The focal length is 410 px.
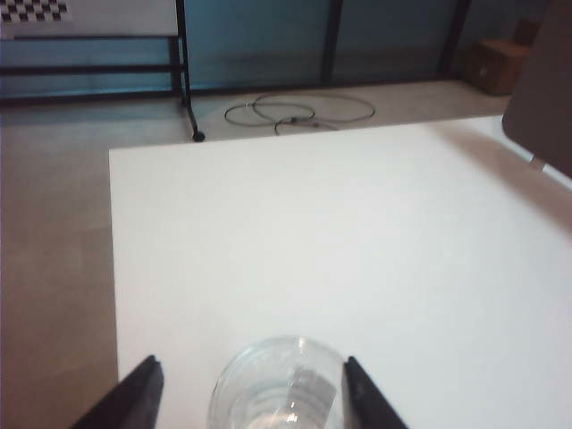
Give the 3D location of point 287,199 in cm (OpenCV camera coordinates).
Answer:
(-0.6, -2.0, 59.3)

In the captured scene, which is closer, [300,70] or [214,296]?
[214,296]

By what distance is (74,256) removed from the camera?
153.8cm

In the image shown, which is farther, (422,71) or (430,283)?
(422,71)

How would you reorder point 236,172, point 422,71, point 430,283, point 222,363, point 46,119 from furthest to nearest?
point 422,71 > point 46,119 > point 236,172 > point 430,283 > point 222,363

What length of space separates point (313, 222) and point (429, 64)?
10.130 ft

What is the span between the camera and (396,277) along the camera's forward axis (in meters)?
0.484

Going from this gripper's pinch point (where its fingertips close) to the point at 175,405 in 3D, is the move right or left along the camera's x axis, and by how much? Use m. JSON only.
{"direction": "left", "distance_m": 0.088}

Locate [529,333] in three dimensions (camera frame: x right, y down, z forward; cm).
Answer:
(25.3, 12.8, 43.4)

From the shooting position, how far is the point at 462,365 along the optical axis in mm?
396

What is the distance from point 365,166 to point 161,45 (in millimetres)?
2172

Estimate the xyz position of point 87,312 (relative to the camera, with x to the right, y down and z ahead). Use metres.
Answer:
(-0.670, 0.326, 1.342)

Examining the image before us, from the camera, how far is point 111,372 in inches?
46.60

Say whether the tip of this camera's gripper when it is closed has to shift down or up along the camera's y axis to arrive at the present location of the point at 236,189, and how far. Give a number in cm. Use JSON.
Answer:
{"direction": "up", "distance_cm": 7.2}

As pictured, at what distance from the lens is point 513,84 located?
309.2 centimetres

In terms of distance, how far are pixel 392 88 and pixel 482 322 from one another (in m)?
3.019

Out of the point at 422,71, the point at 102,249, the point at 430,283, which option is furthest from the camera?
the point at 422,71

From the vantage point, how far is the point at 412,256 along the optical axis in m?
0.515

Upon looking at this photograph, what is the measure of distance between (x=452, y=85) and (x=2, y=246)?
126.84 inches

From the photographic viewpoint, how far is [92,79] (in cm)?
261.0

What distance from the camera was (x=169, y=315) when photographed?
41.3 centimetres

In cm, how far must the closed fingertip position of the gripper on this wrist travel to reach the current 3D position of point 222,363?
30.3

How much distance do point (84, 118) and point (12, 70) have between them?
1.394ft

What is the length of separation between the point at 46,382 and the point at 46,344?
132 mm

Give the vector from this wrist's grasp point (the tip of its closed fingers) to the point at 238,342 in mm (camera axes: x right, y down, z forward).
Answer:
(-42, 88, 299)

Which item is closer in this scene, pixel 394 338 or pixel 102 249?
pixel 394 338

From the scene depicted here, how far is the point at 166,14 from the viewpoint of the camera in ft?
6.883
